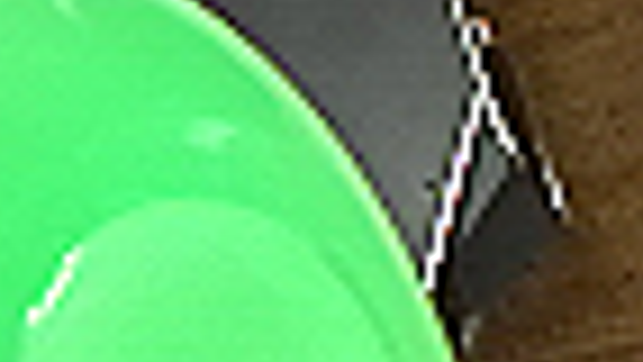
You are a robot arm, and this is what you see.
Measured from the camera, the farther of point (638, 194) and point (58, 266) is point (638, 194).
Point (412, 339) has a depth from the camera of 0.134 metres.
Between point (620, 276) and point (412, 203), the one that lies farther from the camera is point (620, 276).
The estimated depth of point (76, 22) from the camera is 0.160 metres.
